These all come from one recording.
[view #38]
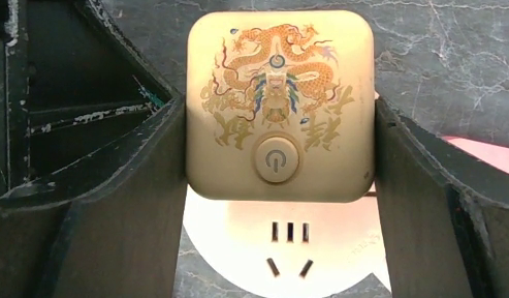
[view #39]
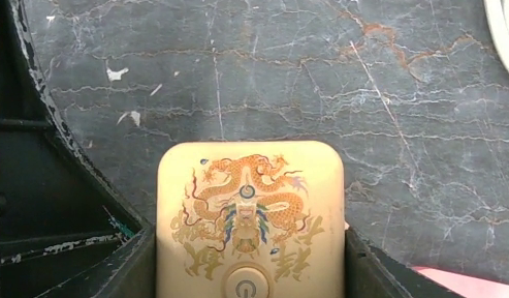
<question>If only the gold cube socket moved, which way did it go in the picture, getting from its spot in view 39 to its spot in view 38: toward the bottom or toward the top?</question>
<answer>toward the top</answer>
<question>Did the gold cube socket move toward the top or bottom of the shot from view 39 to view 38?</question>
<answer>top</answer>
